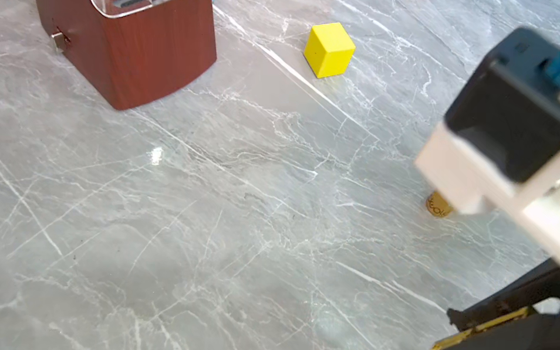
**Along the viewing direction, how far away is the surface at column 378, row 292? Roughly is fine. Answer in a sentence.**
The surface at column 378, row 292 appears at a camera distance of 25 cm.

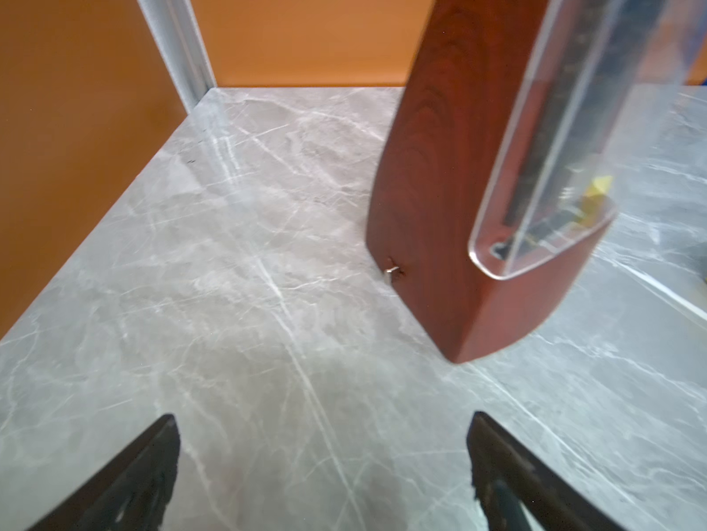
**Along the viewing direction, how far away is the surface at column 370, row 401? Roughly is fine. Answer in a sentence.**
The surface at column 370, row 401 appears at a camera distance of 16 cm.

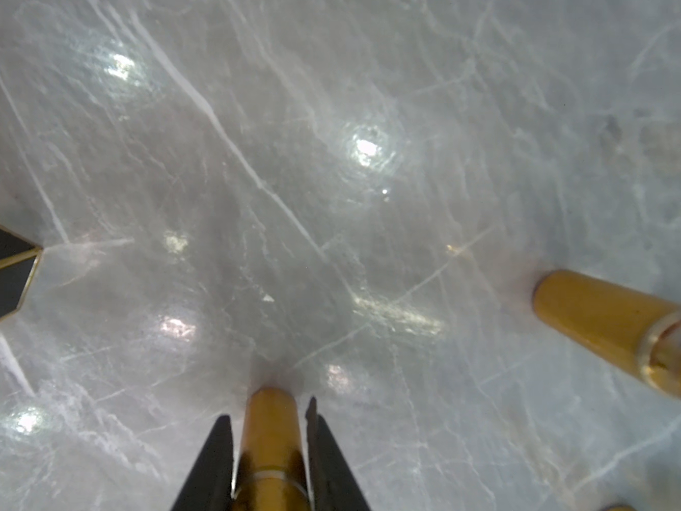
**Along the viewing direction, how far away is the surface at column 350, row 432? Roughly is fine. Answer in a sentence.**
The surface at column 350, row 432 appears at a camera distance of 13 cm.

